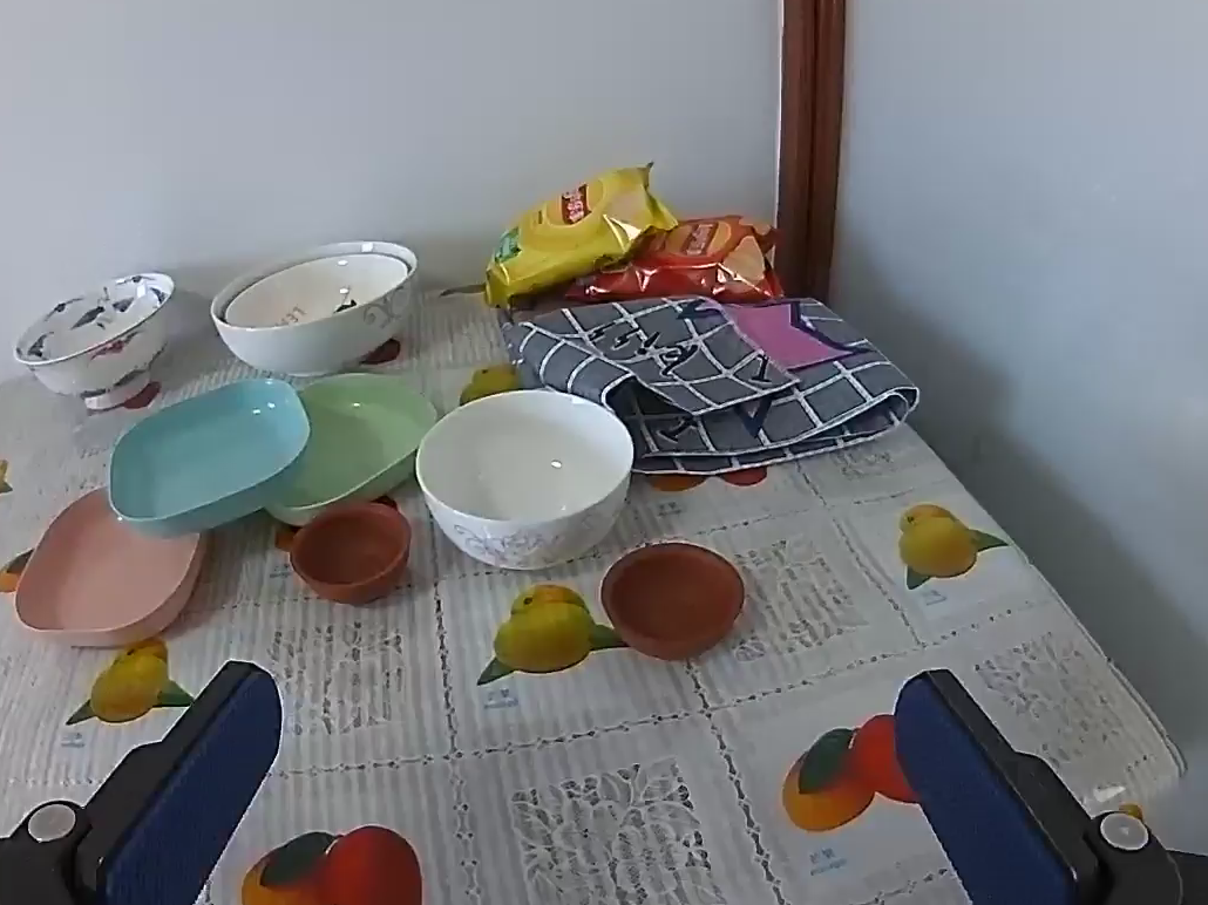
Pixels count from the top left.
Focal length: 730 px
(1) Which direction, right or left, would you tug the wide white bowl @ (x=102, y=356) to get it farther from the middle of the image?
Solution: left
(2) Suppose two grippers wait at opposite side edges of the image. Which one, right or left, has the longer reach to the wide white bowl @ (x=102, y=356)?
Solution: right
